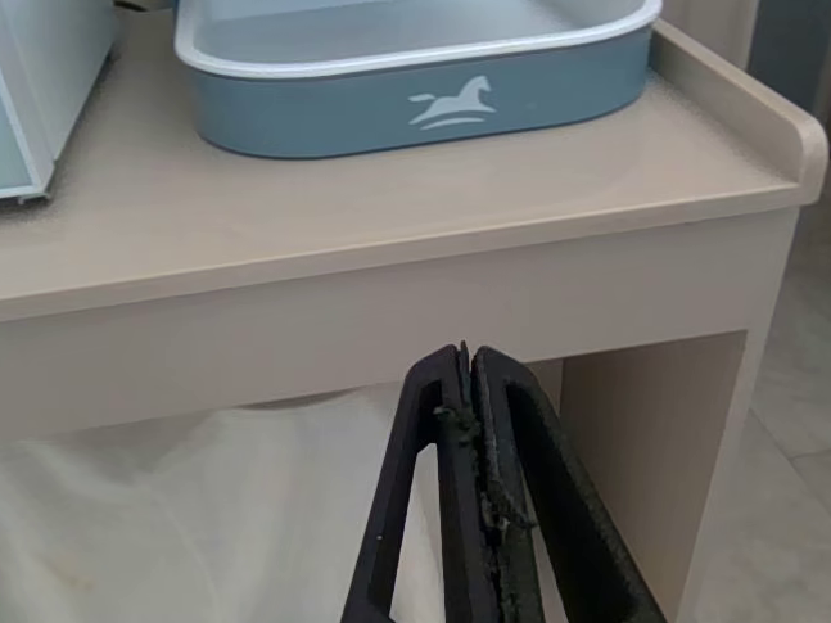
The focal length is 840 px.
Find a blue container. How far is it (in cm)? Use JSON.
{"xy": [411, 18], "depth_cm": 75.2}
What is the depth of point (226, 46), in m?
0.70
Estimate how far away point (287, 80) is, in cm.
52.0
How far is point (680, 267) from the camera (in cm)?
51.1
